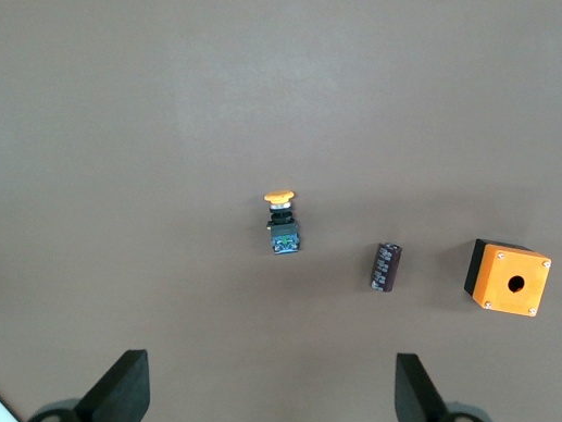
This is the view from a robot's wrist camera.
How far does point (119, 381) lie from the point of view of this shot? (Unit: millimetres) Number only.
129

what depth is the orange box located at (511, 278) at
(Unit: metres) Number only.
0.517

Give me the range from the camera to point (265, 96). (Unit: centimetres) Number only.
54.7

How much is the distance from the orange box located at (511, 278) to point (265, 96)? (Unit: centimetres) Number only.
39.2

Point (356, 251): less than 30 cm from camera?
No

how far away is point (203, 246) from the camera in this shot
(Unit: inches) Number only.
23.1

